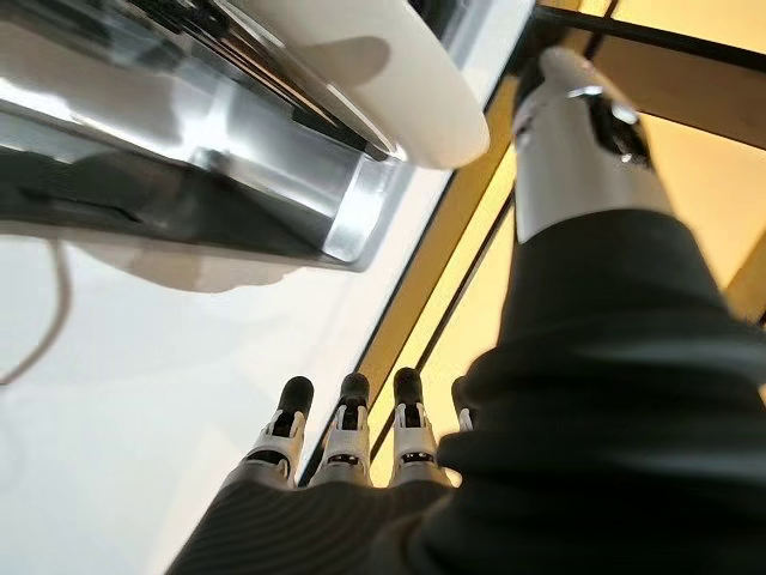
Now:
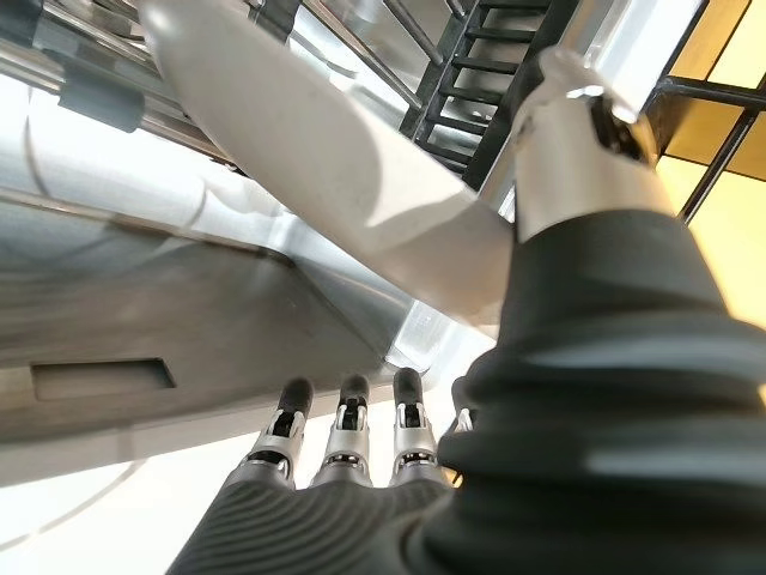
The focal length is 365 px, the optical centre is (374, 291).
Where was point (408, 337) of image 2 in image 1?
[343, 230]
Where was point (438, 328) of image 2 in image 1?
[368, 220]
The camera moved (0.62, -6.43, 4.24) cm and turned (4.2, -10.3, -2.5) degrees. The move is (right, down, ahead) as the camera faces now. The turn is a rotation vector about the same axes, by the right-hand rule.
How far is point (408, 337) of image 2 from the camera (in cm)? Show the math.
In image 1: (343, 230)
Lens distortion: small
Without the rotation = (343, 230) rotated by (-4.2, 10.3, 2.5) degrees = (411, 257)
Parallax in y = 257 - 337 = -80 px
Pixels from centre = 257 - 291 = -34 px
Depth = (focal length * move down - pixels from centre * move ahead) / parallax = (365 * (-6.43) - (-34) * 4.24) / (-80) = (-2346.95 - (-144.16)) / (-80) = -2202.79 / (-80) = 27.5 cm
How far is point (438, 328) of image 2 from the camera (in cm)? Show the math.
In image 1: (368, 220)
Lens distortion: small
Without the rotation = (368, 220) rotated by (-4.2, 10.3, 2.5) degrees = (436, 248)
Parallax in y = 248 - 328 = -80 px
Pixels from centre = 248 - 291 = -43 px
Depth = (focal length * move down - pixels from centre * move ahead) / parallax = (365 * (-6.43) - (-43) * 4.24) / (-80) = (-2346.95 - (-182.32)) / (-80) = -2164.63 / (-80) = 27.1 cm
